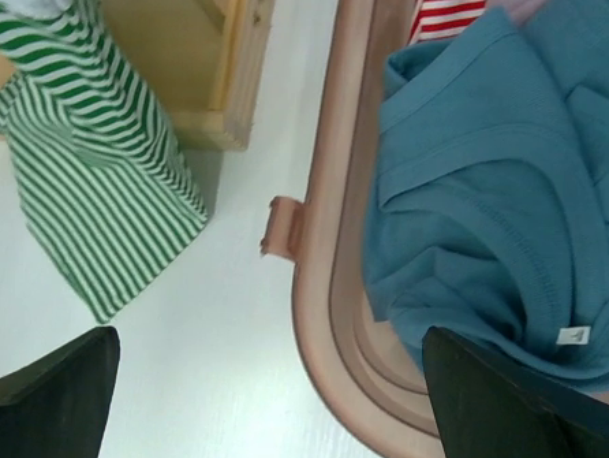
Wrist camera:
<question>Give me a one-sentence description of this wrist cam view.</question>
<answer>Two dark gripper fingers hang over a white surface with a brownish-pink plastic bin holding blue fabric on the right, and a green-and-white striped cloth draped over the edge of a wooden box on the left.</answer>
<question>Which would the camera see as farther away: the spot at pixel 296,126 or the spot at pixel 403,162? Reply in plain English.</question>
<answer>Looking at the spot at pixel 296,126 and the spot at pixel 403,162, the one further back is the spot at pixel 296,126.</answer>
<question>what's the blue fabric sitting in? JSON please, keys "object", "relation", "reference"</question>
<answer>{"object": "blue fabric", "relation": "in", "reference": "brownish-pink plastic bin"}</answer>
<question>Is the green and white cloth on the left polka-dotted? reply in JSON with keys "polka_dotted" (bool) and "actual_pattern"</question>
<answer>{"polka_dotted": false, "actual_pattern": "striped"}</answer>
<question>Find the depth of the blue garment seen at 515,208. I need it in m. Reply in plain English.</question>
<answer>The blue garment seen at 515,208 lies at roughly 0.301 metres from the camera.</answer>
